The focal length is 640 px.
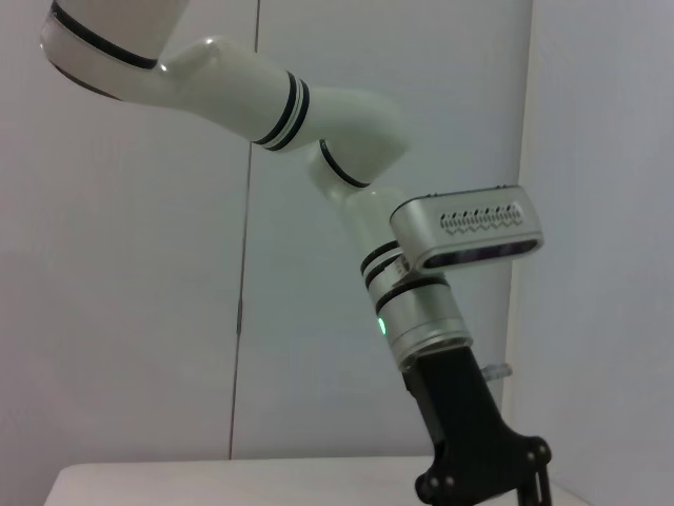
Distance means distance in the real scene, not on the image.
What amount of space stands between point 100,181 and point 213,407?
0.311 meters

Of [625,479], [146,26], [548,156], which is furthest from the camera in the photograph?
[548,156]

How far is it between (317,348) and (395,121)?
416 millimetres

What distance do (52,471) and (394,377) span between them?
0.439 metres

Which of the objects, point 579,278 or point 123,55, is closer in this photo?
point 123,55

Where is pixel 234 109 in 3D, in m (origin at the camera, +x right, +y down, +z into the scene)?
(-0.073, -0.097, 0.426)

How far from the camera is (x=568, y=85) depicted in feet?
2.729

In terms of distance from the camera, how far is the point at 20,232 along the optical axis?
0.749 metres

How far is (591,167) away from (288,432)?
507mm

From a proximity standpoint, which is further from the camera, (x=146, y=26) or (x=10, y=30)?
(x=10, y=30)

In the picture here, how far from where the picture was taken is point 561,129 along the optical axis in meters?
0.838

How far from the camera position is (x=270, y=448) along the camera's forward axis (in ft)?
2.731

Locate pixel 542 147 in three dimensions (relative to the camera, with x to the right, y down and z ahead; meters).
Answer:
(0.271, -0.147, 0.876)

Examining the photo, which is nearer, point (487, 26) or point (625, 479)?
point (625, 479)

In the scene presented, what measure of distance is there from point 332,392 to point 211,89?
53.3cm

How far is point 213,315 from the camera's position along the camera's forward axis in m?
0.810

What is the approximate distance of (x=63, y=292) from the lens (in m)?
0.764

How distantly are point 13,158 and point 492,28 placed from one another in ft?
2.120

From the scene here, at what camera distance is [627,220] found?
0.711 m

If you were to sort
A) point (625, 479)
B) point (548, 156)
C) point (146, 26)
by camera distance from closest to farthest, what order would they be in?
1. point (146, 26)
2. point (625, 479)
3. point (548, 156)

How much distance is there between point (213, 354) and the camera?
81.2 centimetres

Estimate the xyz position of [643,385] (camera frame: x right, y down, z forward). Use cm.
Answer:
(31.2, 13.6, 67.1)

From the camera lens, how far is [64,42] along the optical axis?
1.199 feet
